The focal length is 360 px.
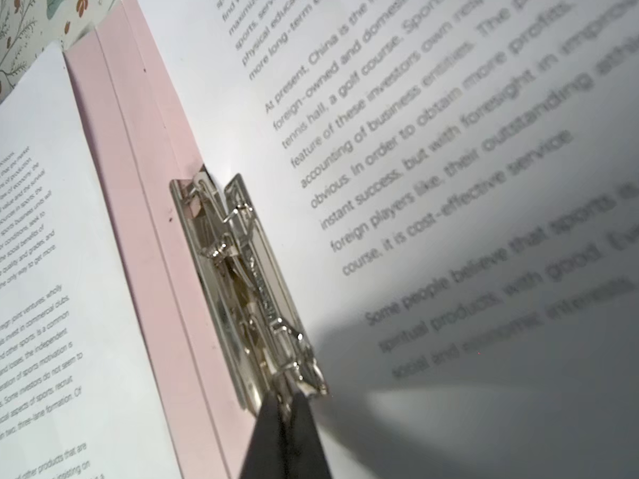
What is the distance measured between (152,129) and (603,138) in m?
0.144

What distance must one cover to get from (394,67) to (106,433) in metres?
0.155

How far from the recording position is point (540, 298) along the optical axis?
74 mm

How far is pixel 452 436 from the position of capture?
0.086 metres

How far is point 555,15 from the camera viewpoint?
69 mm

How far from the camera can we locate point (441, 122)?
0.080 metres

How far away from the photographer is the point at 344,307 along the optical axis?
0.098 meters

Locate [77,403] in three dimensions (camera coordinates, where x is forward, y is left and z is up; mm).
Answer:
(141, 98, -62)

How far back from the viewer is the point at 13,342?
15.7cm

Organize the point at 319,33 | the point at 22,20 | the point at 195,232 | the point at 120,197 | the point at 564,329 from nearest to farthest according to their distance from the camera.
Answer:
the point at 564,329 < the point at 319,33 < the point at 195,232 < the point at 120,197 < the point at 22,20

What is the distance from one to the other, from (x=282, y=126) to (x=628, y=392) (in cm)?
9.2

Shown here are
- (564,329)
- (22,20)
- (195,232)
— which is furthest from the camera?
(22,20)

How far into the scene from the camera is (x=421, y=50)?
8.1cm

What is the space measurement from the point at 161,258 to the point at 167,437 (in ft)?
0.198

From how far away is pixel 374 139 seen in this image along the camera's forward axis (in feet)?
0.290

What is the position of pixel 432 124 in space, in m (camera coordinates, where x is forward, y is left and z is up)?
(0.081, -0.025, 0.024)

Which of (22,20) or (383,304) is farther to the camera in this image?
(22,20)

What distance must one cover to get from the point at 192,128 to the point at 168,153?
0.017m

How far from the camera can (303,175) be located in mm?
101

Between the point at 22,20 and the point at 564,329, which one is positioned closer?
the point at 564,329

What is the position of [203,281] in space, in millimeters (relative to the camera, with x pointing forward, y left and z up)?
(118, 39, -13)

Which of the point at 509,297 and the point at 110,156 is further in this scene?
the point at 110,156

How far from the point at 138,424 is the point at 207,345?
0.042m
